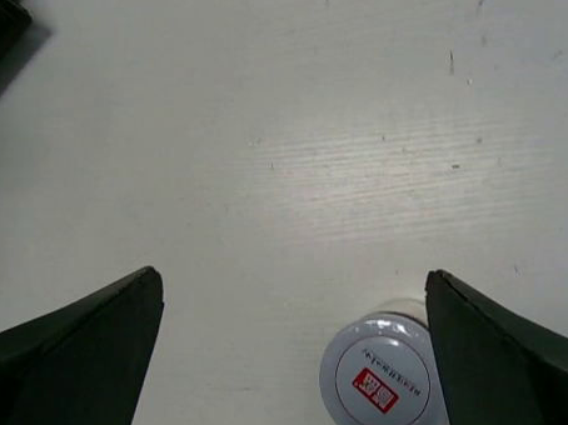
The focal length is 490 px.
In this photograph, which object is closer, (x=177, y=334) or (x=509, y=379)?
(x=509, y=379)

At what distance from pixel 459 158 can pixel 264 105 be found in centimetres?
14.4

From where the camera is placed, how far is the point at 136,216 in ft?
1.287

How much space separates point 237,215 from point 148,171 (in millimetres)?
85

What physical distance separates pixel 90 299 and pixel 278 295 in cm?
23.6

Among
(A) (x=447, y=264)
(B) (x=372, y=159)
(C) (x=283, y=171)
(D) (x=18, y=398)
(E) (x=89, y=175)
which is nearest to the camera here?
(D) (x=18, y=398)

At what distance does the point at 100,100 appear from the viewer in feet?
1.359

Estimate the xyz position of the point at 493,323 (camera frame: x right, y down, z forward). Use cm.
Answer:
(4.3, 2.3, 9.6)

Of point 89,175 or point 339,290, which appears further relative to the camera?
point 89,175

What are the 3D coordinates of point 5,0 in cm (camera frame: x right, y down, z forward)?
(-22.1, -16.9, 40.5)

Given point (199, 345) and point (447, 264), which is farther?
point (199, 345)

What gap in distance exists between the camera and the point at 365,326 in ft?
0.744

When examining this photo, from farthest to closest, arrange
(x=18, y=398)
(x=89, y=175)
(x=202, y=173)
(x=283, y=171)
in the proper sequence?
(x=89, y=175), (x=202, y=173), (x=283, y=171), (x=18, y=398)

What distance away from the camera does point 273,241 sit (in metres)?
0.350

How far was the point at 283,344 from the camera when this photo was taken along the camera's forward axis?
13.40 inches

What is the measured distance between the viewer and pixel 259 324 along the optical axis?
0.348 m

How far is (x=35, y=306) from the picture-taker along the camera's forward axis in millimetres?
421

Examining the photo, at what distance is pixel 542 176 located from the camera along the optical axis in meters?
0.290

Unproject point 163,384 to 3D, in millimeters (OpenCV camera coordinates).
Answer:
(-91, 130, 371)

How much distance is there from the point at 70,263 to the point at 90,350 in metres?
0.337

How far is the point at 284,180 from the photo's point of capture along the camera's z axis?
350mm

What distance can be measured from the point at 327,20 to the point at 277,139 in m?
0.091

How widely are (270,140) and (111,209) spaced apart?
144 mm
